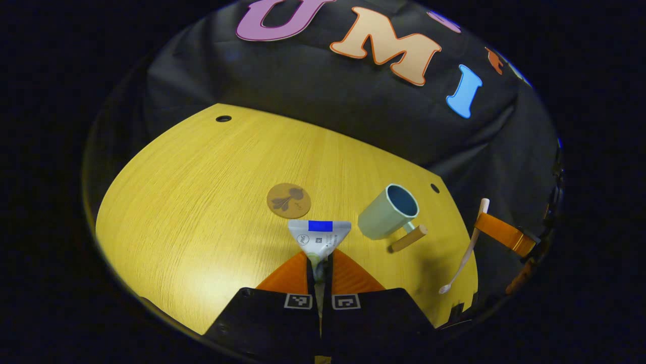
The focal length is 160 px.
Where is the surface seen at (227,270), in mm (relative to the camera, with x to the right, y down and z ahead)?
(-129, 131, 163)

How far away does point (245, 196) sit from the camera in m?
0.261

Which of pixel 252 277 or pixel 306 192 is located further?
pixel 306 192

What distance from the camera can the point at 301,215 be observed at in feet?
0.888

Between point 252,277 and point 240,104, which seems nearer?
point 252,277

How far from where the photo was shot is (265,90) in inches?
17.34

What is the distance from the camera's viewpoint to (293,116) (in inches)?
20.89

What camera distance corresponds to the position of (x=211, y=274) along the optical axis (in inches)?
5.84

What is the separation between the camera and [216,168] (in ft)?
0.908

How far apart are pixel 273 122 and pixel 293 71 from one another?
214mm

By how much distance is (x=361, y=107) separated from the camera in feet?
1.605

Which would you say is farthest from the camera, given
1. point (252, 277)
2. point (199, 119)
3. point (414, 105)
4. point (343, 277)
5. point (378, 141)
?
point (378, 141)

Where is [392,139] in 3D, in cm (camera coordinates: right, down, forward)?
(27.9, -20.8, 57.5)

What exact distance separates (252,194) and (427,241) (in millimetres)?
411

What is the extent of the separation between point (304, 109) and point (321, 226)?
20.11 inches

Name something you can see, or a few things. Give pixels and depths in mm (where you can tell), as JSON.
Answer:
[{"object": "round cork coaster", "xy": [289, 200], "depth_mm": 285}, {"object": "wooden handle", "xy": [409, 238], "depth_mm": 224}, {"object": "toothbrush", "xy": [468, 252]}, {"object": "wooden table", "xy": [202, 192], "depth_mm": 229}, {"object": "pale green cup", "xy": [389, 212], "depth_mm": 227}, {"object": "white toothpaste tube", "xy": [319, 235], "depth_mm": 128}]

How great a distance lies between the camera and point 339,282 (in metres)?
0.083

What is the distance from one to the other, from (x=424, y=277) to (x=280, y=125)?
622mm
